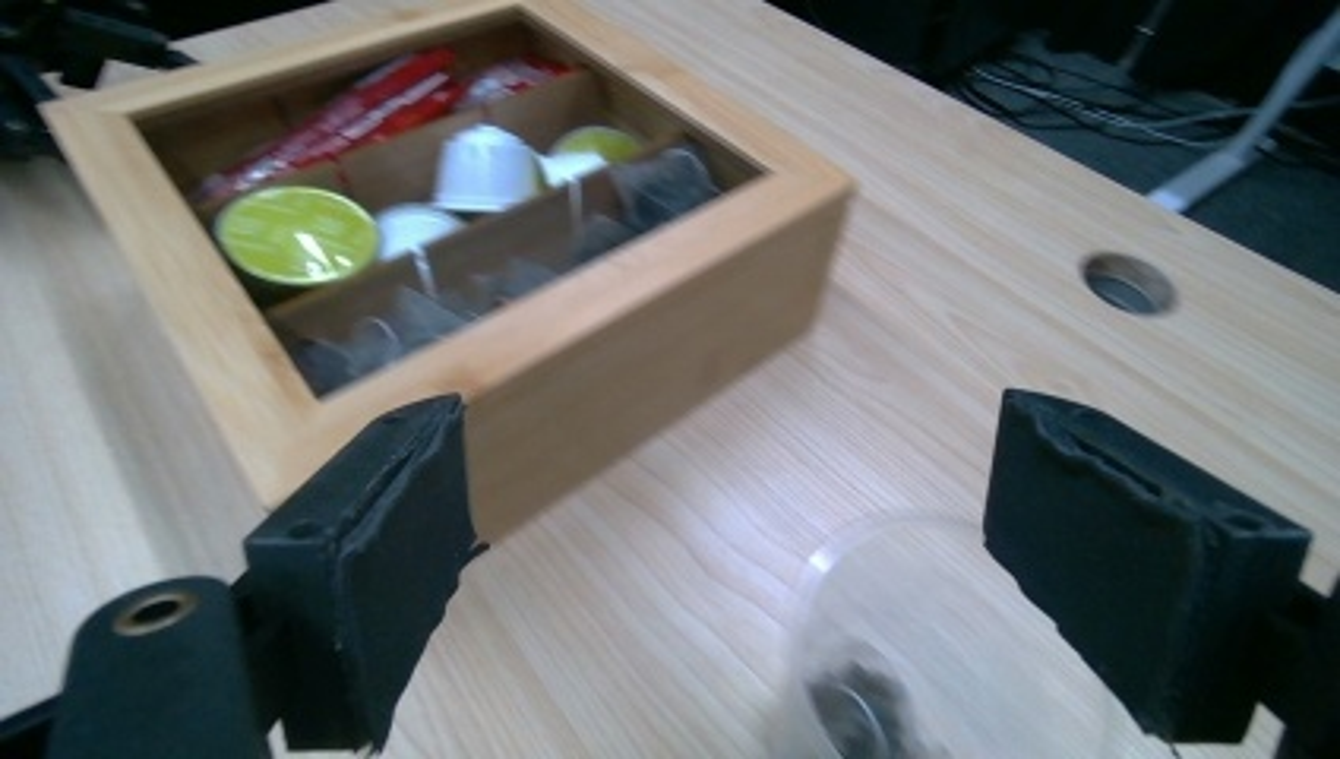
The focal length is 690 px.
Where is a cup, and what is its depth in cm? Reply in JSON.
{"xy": [485, 166], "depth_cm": 28.8}
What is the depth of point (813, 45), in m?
0.519
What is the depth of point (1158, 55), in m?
1.736
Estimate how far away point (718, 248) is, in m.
0.240
